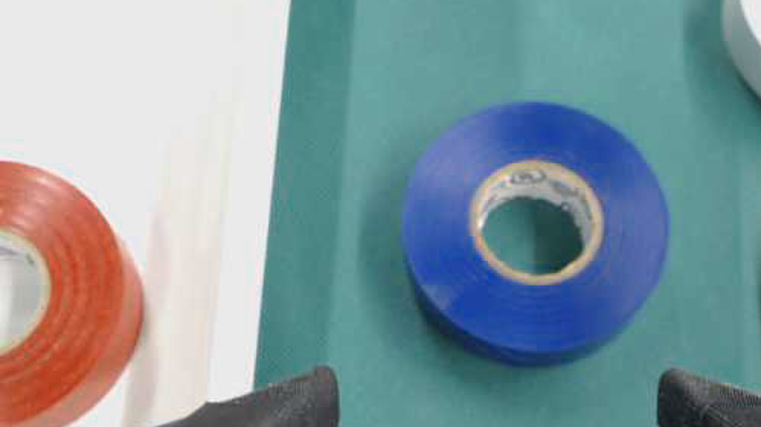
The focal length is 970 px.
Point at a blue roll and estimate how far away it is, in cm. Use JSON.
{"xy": [554, 153], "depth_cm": 27.3}
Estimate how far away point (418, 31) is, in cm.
30.0
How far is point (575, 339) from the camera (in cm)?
25.7
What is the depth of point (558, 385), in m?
0.272
